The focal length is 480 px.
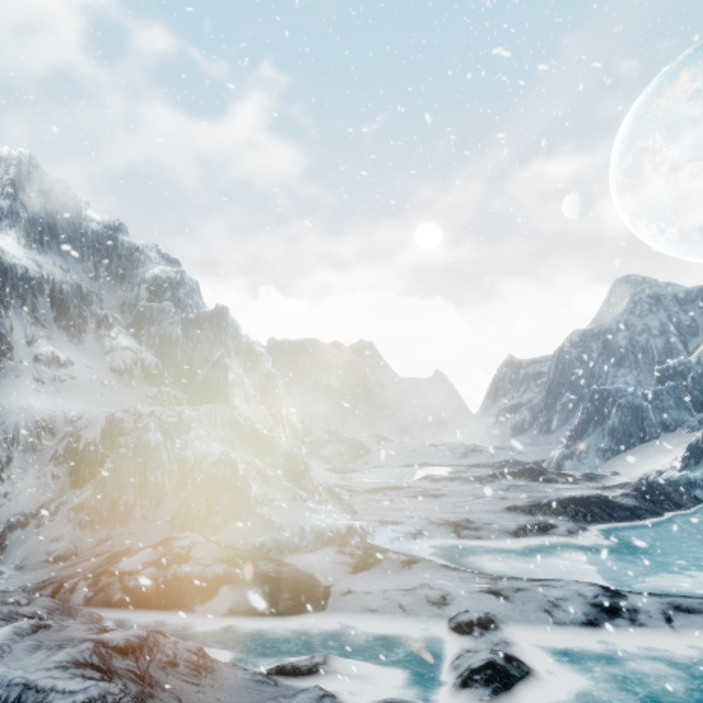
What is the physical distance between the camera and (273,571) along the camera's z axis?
11.0 m

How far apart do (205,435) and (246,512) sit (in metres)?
4.61

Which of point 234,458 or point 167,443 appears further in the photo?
point 167,443

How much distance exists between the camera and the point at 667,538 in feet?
61.4

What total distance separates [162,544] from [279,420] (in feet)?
85.2

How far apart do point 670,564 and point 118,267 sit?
4232 cm

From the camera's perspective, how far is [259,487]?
59.3 ft

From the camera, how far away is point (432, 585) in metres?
11.1

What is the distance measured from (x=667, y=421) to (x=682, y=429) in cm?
142

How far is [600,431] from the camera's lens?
43.2 meters

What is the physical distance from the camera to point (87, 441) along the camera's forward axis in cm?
1760

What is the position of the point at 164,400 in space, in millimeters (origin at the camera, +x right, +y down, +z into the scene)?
(-11595, 3124, 28760)

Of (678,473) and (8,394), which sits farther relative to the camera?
(678,473)

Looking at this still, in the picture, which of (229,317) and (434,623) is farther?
(229,317)

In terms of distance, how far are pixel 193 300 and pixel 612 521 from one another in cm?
3314

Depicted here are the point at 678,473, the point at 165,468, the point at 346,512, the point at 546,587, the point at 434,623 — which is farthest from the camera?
the point at 678,473

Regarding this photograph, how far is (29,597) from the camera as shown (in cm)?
881

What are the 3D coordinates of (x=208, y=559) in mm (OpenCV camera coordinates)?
(-3565, 5172, 11412)

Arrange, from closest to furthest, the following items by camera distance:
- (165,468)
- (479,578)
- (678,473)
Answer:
(479,578) → (165,468) → (678,473)

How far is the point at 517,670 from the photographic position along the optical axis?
293 inches

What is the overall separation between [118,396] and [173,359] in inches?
303

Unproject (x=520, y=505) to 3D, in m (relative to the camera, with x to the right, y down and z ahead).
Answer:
(7.73, 7.25, 22.90)

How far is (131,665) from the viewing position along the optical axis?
18.1ft
